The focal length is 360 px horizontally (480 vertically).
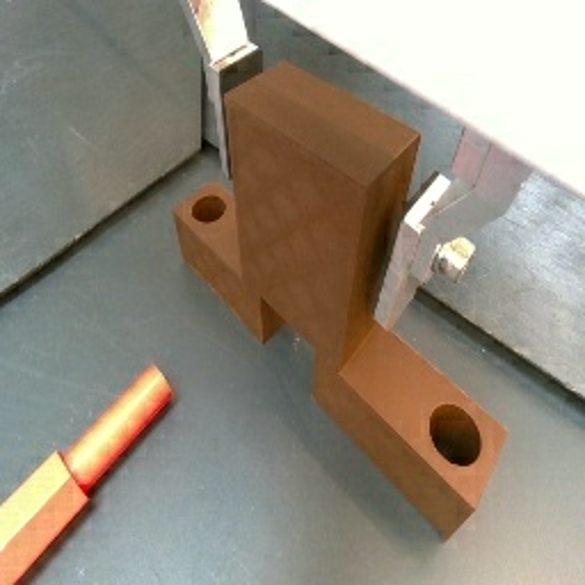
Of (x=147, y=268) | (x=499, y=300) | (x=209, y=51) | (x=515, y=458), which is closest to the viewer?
(x=209, y=51)

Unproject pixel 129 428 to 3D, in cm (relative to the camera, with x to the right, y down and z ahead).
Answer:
(-6.8, 4.3, 15.4)

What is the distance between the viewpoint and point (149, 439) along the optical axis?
16.6 centimetres

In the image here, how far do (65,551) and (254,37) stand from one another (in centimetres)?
26.3

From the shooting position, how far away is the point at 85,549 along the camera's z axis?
0.465 feet

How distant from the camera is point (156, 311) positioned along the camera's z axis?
205mm

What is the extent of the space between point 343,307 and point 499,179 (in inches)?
2.21

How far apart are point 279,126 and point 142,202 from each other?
0.175m

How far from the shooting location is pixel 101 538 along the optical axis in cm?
14.4

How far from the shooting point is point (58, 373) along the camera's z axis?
0.183 m

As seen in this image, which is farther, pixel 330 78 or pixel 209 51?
pixel 330 78

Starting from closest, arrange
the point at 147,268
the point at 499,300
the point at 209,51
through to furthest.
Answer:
the point at 209,51 → the point at 499,300 → the point at 147,268

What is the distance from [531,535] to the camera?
0.481ft

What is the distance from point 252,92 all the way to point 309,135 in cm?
2.9

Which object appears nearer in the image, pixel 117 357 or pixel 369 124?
pixel 369 124

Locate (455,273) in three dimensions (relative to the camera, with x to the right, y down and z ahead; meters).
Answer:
(0.054, -0.005, 0.113)

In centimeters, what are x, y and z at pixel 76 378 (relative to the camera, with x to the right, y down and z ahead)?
(-10.7, 3.2, 18.2)

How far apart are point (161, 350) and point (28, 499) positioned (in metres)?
0.075

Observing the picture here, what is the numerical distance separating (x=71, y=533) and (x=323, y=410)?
0.114m

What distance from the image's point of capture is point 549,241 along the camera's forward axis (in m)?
0.178

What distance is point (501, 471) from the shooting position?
160mm

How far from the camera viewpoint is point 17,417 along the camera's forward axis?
6.71 inches

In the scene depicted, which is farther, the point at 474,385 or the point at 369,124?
the point at 474,385
